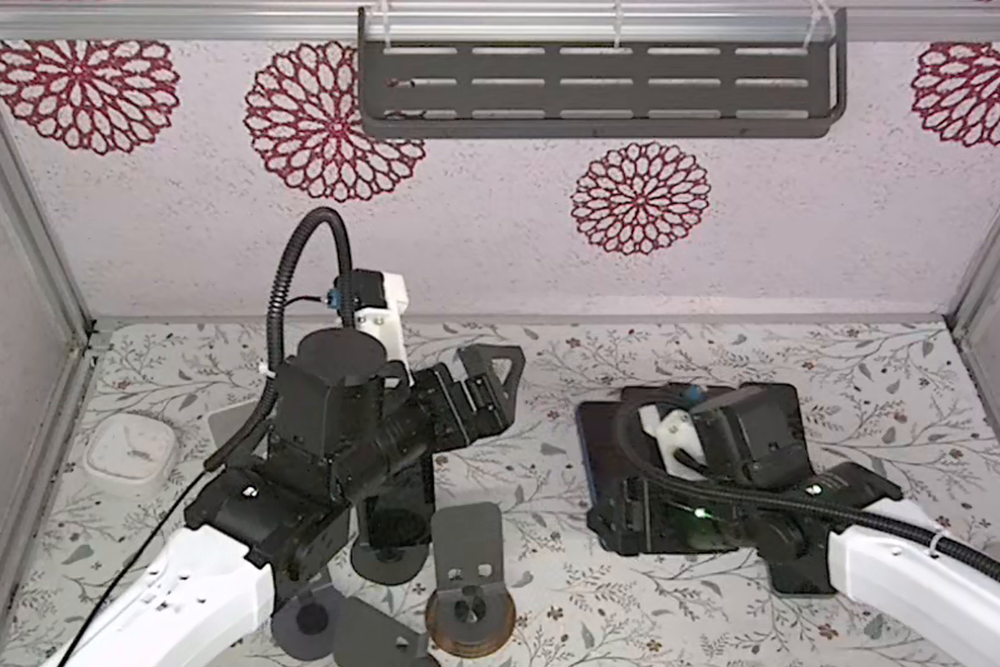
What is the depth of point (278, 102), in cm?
103.8
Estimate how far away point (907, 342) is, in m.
1.23
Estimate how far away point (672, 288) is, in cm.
125.6
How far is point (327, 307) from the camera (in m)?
0.67
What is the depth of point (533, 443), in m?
1.12
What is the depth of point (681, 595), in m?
0.99
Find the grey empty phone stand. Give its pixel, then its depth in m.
(305, 631), 0.956 m
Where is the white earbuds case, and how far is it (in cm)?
(130, 444), 106.7 cm
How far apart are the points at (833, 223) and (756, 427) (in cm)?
60.6
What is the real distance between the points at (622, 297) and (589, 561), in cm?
41.3
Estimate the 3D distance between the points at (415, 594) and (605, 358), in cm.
41.4
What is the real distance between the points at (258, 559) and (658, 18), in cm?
69.7
